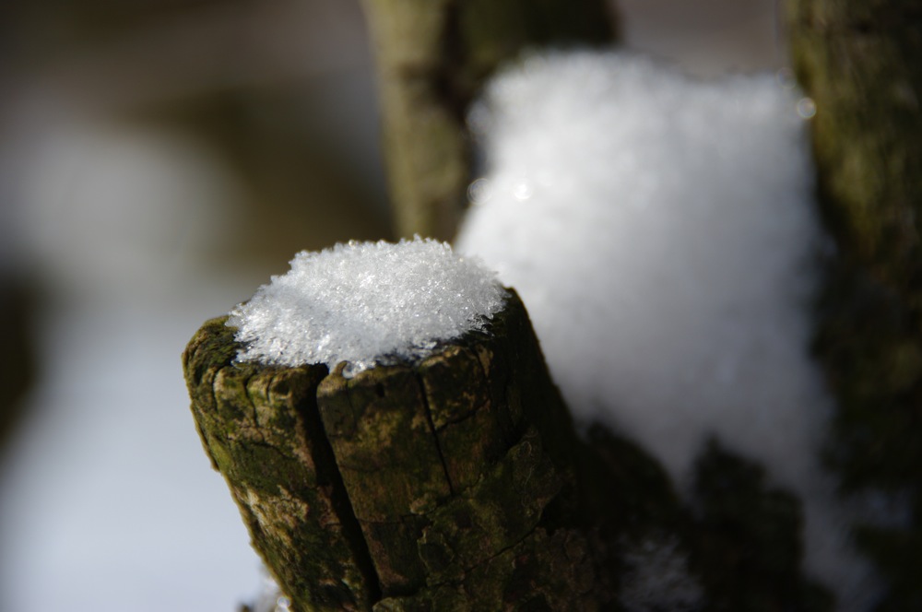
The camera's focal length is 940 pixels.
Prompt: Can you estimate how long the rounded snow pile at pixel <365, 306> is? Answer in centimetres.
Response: It's 4.0 centimetres long.

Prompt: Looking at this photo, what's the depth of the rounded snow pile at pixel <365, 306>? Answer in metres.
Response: Depth: 0.136 metres.

